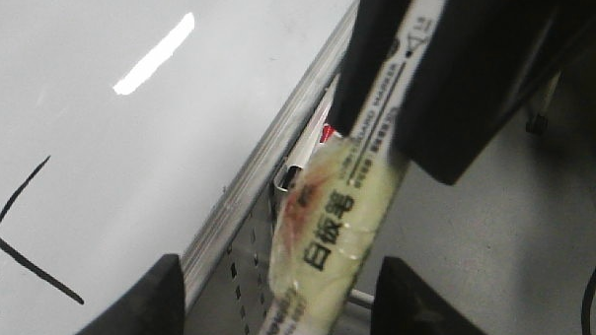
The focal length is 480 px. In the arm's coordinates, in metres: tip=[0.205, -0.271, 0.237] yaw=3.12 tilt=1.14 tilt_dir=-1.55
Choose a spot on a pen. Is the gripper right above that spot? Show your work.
Pen: pixel (330, 232)
Spot straight below the gripper: (279, 289)
Gap right in the picture ≈ 0.012 m
Gap up in the picture ≈ 0.008 m
Picture right, in the arm's axes = (cos(yaw), sin(yaw)) = (cos(3.12), sin(3.12)) = (-1.000, 0.022)
Picture up, in the arm's axes = (-sin(yaw), cos(yaw)) = (-0.022, -1.000)
Move = gap right · picture right + gap up · picture up = 0.012 · (-1.000, 0.022) + 0.008 · (-0.022, -1.000) = (-0.012, -0.008) m
New position = tip + move = (0.205, -0.271) + (-0.012, -0.008) = (0.193, -0.279) m
Length of the move = √((-0.012)² + (-0.008)²) = 0.014 m
Lined up (within 0.02 m)? 0.014 < 0.02, so yes
